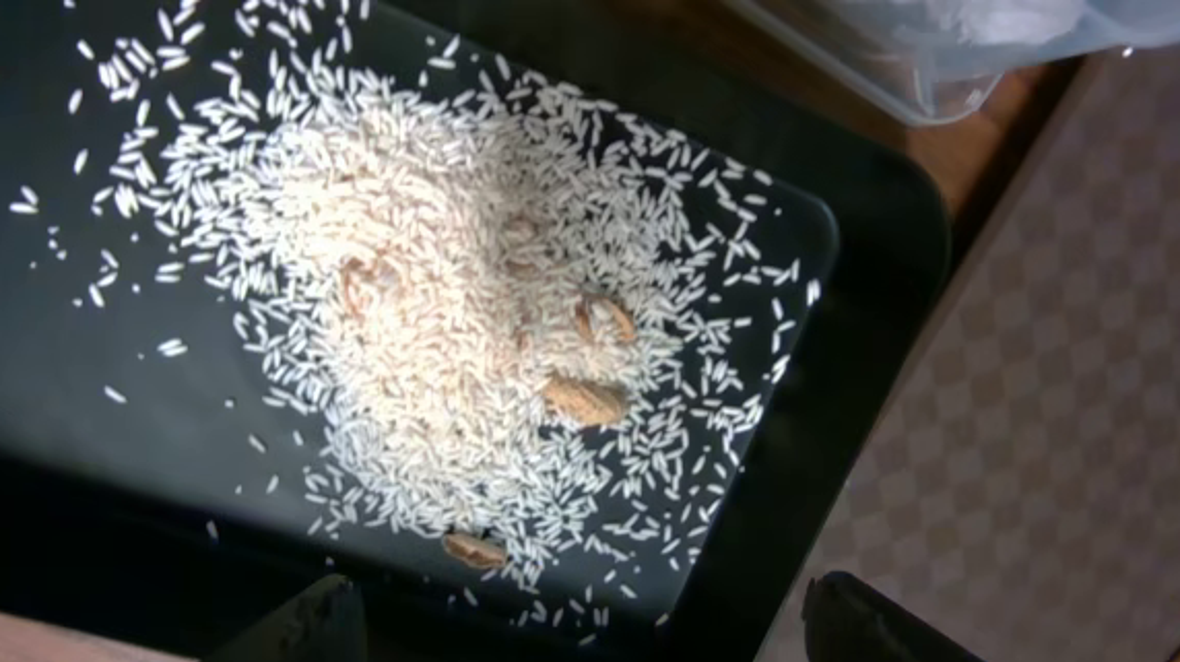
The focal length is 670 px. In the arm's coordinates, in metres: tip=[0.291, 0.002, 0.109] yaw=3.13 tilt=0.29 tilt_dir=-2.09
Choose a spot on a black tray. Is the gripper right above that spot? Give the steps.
Black tray: at (60, 549)
Where the gripper would land: (526, 406)
Offset right in the image ≈ -0.130 m
Offset up in the image ≈ -0.035 m
Image right, in the arm's axes = (cos(yaw), sin(yaw)) = (cos(3.13), sin(3.13)) = (-1.000, 0.012)
Image up, in the arm's axes = (-sin(yaw), cos(yaw)) = (-0.012, -1.000)
Move = offset right × image right + offset up × image up = -0.130 × (-1.000, 0.012) + (-0.035) × (-0.012, -1.000) = (0.130, 0.033) m
Target = tip + move = (0.291, 0.002) + (0.130, 0.033) = (0.421, 0.035) m
Distance to move = √(0.130² + 0.033²) = 0.134 m
Lined up (within 0.02 m)? 0.134 ≥ 0.02, so no
